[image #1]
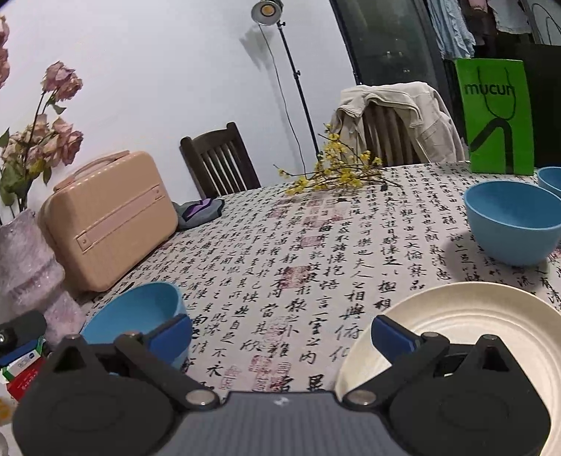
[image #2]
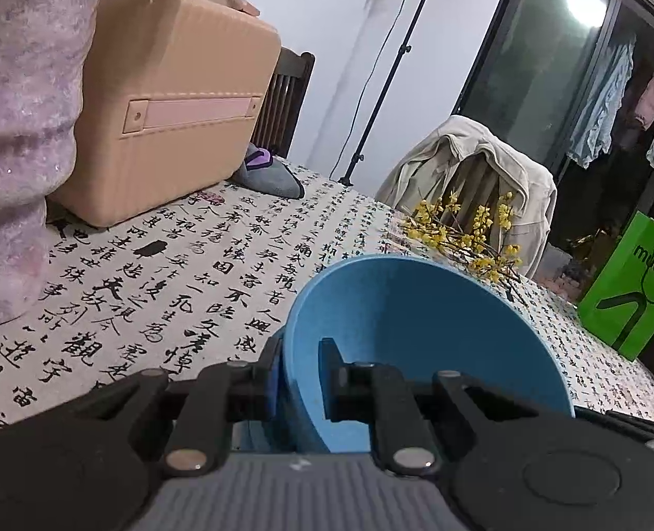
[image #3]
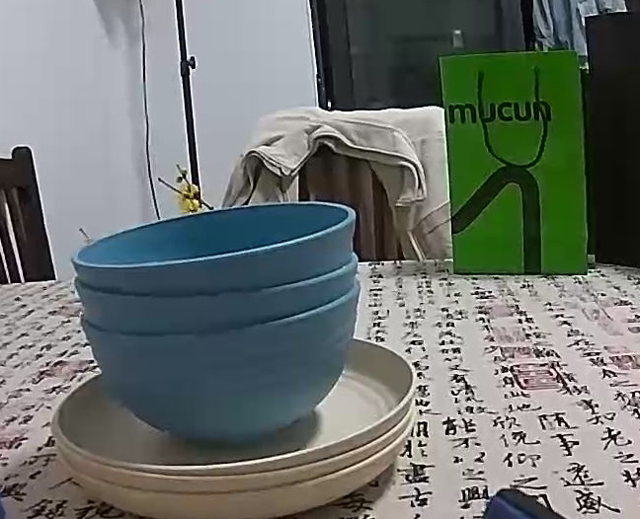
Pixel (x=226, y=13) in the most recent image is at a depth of 226 cm.
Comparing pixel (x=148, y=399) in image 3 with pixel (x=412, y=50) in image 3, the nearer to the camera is pixel (x=148, y=399) in image 3.
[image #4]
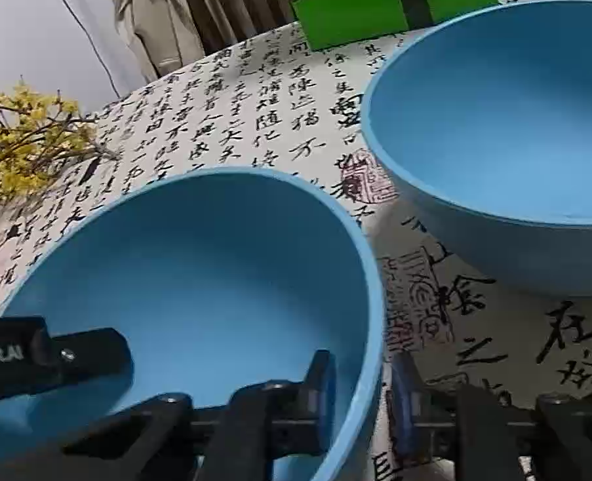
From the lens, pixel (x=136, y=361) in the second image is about 24 cm away.
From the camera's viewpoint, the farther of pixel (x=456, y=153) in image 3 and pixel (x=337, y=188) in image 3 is pixel (x=337, y=188) in image 3.
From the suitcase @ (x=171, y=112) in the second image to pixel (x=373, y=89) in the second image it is 159 cm.
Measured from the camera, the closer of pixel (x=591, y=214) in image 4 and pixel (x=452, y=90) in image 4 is pixel (x=591, y=214) in image 4.
